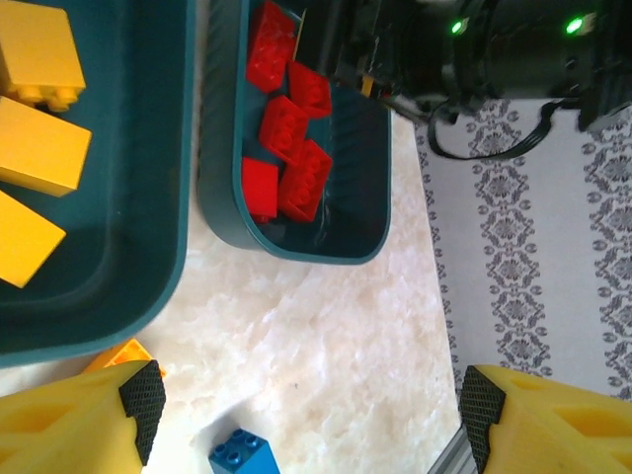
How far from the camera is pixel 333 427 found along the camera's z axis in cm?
36.7

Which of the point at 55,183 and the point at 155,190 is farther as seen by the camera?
the point at 155,190

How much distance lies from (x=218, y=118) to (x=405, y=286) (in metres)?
0.320

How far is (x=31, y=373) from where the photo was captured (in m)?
0.202

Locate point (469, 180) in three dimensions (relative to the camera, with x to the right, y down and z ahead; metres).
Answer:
(0.233, -0.087, 0.563)

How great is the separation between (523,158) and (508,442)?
52.1 centimetres

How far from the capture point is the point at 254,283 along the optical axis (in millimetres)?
312

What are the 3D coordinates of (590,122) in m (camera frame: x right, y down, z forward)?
(0.132, -0.055, 0.180)

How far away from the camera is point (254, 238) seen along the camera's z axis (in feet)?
0.771

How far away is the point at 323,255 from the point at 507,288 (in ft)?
1.285

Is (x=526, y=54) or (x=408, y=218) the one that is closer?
(x=526, y=54)

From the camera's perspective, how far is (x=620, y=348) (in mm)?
479

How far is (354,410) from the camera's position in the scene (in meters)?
0.390

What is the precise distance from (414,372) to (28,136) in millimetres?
449

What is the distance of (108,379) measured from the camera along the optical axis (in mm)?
80

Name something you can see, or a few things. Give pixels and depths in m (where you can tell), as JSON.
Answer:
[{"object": "blue lego", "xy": [242, 456], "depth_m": 0.262}, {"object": "orange lego", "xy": [123, 351]}]

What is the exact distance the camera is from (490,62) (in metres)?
0.194

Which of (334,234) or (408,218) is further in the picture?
(408,218)
